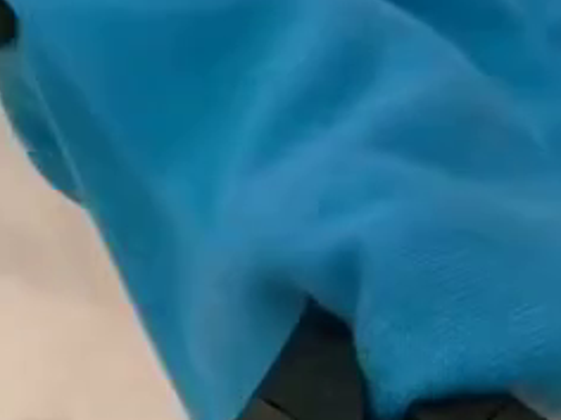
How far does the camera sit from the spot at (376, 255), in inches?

approx. 3.5 in

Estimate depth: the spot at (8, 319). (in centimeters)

approx. 32.8 cm

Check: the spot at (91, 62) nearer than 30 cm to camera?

yes

